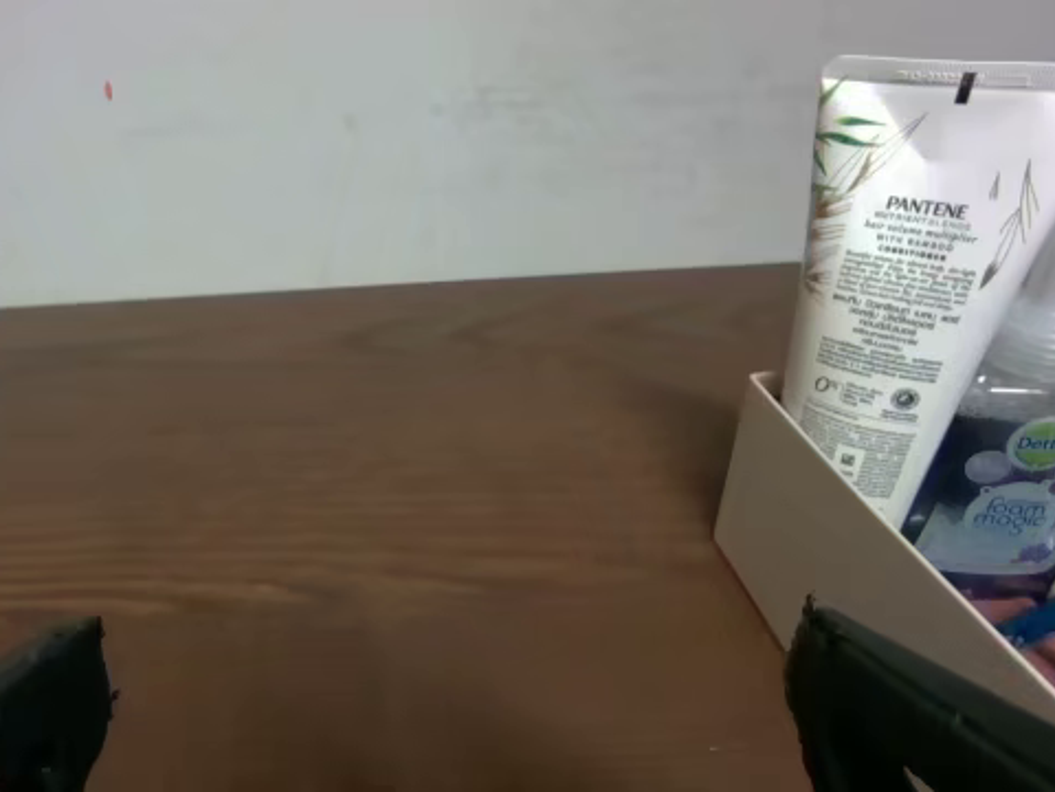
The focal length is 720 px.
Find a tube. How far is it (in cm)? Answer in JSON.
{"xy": [902, 265], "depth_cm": 22.7}
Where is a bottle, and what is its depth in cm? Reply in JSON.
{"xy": [1023, 449], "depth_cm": 26.1}
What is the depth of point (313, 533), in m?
0.357
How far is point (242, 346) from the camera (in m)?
0.530
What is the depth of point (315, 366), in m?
0.500
